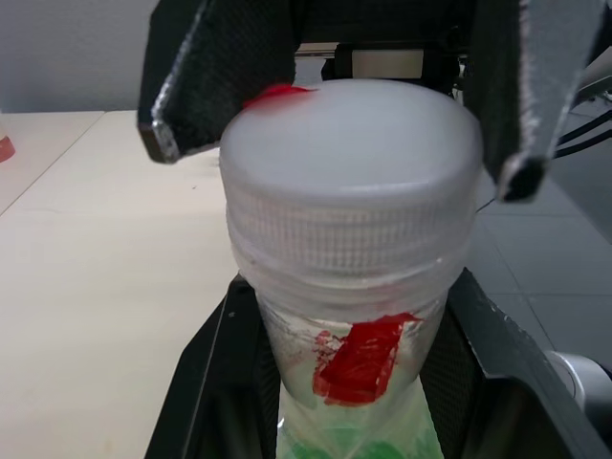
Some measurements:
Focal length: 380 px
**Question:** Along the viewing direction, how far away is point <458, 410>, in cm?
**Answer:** 6.1 cm

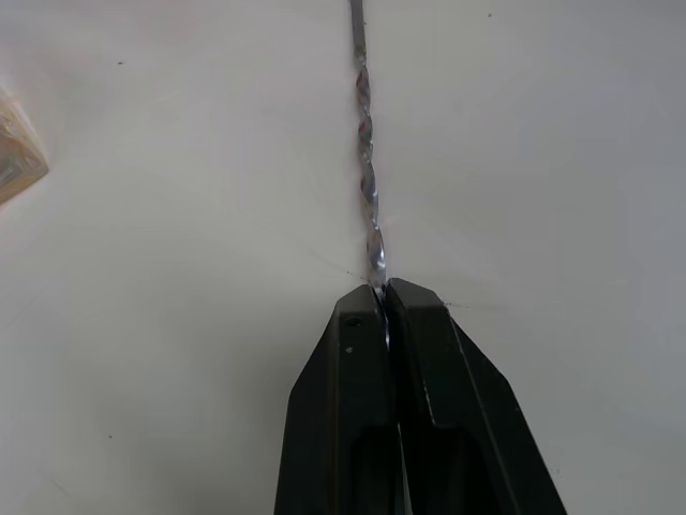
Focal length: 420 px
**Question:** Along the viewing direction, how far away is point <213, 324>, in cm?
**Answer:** 10.3 cm

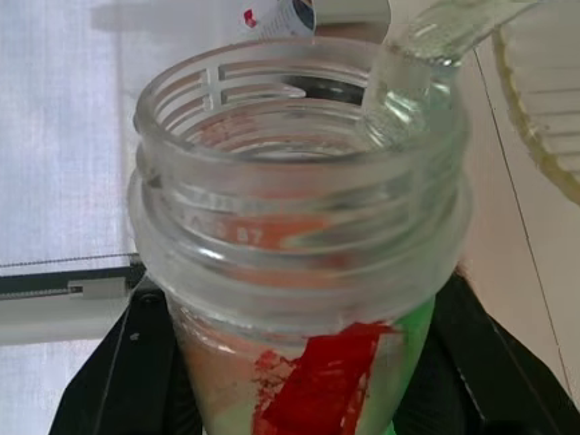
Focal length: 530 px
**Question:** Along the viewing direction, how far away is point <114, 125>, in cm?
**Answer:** 74.0 cm

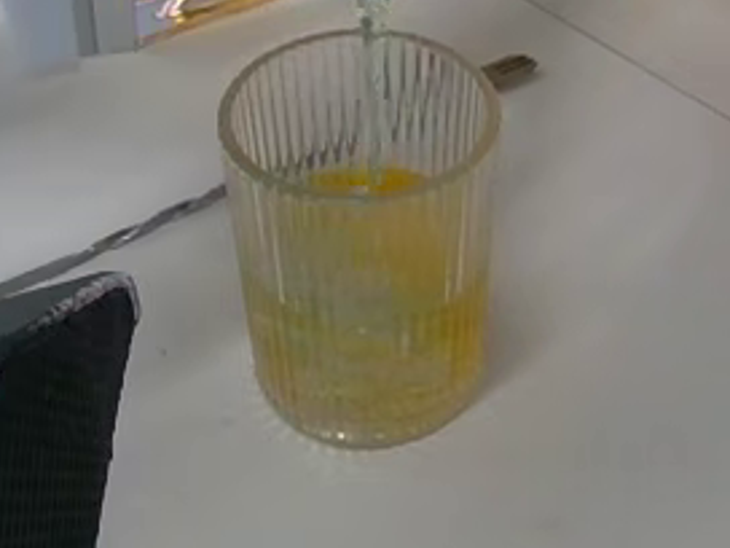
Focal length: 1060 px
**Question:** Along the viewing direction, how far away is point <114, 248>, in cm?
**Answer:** 35.5 cm

